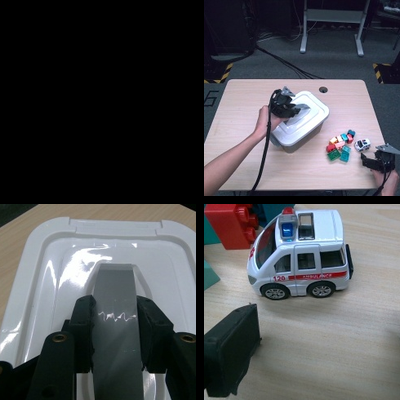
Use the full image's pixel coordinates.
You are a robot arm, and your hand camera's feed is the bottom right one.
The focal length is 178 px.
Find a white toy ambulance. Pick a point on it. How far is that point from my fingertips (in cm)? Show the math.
Where the fingertips would meet: at (328, 312), depth ~ 11.2 cm
White toy ambulance: at (301, 253), depth ~ 8.9 cm
Ahead = object depth - fingertip depth = 8.9 - 11.2 = -2.3 cm
Right of the fingertips ~ -1.5 cm
Down from the fingertips ~ -3.1 cm
Straight-line distance = sqrt(ahead**2 + right**2 + down**2) = sqrt((-2.3)**2 + (-1.5)**2 + (-3.1)**2) = 4.1 cm
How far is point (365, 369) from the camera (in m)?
0.094
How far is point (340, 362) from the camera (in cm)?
9.6
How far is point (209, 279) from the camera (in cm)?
11.6
